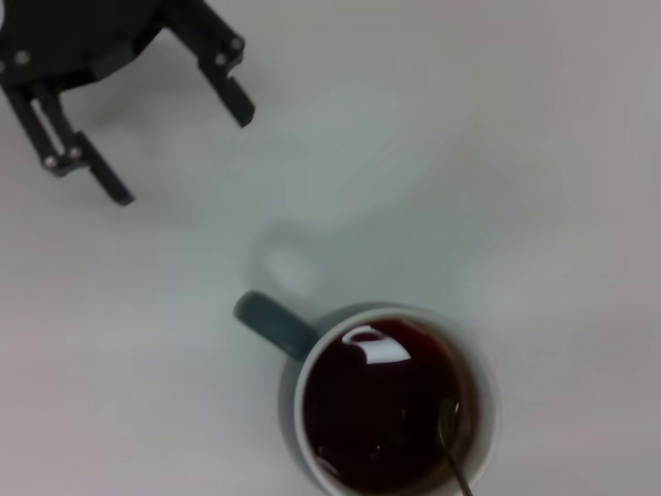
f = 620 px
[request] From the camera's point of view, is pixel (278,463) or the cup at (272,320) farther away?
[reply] pixel (278,463)
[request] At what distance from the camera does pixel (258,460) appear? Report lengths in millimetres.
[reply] 310 mm
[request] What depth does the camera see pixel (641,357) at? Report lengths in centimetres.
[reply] 33.5 cm
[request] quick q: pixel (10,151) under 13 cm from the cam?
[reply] nope
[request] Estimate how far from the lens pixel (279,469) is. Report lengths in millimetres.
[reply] 310 mm
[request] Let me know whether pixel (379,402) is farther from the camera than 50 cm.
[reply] nope
